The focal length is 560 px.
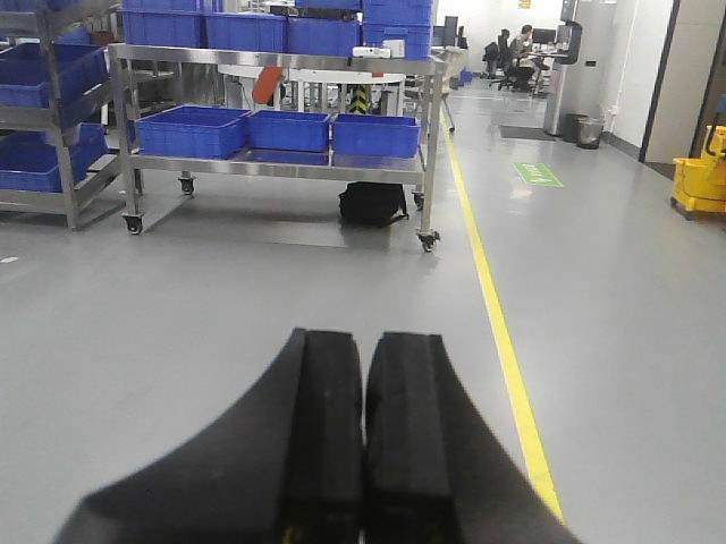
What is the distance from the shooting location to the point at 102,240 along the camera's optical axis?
2671mm

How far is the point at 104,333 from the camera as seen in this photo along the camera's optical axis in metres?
1.915

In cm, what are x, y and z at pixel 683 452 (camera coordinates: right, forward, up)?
(88.1, 148.9, -54.6)

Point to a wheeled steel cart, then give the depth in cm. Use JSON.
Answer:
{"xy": [279, 166], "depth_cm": 250.8}

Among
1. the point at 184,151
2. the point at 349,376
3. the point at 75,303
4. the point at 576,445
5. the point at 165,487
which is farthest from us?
the point at 184,151

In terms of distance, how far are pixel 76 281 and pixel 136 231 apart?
0.561 m

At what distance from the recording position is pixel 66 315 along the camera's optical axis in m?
2.022

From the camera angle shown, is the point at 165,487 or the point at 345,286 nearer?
the point at 165,487

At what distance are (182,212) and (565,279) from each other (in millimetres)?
1999

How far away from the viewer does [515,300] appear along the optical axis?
2.315m

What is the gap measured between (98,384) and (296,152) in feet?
4.715

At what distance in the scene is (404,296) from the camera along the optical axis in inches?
90.03

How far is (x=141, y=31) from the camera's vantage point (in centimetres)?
243.8

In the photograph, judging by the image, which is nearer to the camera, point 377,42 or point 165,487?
point 165,487

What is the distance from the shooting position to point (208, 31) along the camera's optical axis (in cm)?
243.4

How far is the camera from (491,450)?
0.270 feet

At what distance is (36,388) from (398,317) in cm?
120.1

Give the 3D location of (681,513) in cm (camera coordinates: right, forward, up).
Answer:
(76.3, 129.5, -61.7)
